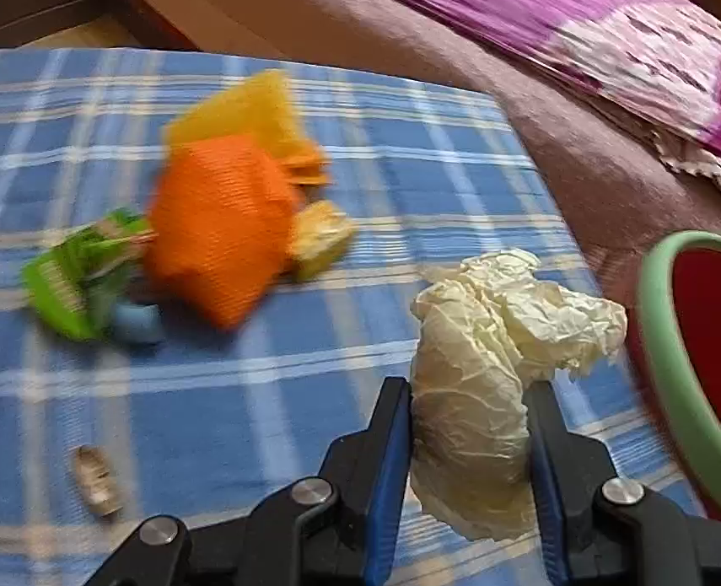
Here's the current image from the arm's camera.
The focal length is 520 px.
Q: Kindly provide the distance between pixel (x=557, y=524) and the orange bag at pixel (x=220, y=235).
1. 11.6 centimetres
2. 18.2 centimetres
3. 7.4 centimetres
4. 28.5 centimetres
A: 2
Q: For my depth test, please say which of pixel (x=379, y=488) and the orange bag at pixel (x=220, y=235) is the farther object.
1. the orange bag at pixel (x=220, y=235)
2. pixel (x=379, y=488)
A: 1
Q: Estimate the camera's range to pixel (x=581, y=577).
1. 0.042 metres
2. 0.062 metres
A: 2
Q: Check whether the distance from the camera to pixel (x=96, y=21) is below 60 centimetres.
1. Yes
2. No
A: 2
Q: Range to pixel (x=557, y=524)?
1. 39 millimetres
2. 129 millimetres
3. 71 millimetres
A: 3
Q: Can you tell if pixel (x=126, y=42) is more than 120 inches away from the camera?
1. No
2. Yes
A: 1
